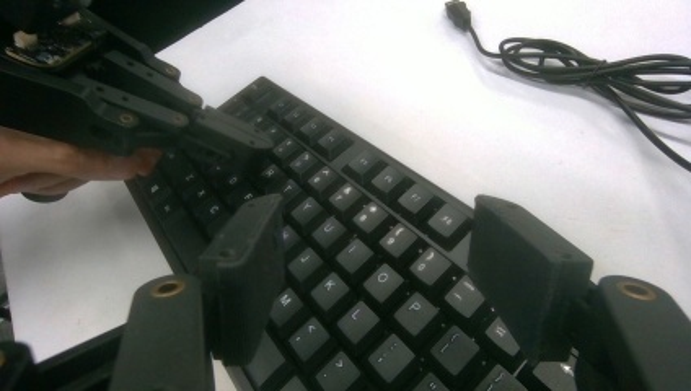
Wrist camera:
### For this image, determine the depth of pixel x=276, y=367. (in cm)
Its depth is about 14.3 cm.

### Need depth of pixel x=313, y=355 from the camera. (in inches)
5.6 in or so.

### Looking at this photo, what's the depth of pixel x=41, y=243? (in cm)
Estimated at 24.8 cm.

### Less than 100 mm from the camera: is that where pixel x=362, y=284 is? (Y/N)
N

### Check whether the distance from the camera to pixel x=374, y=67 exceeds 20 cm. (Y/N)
Y

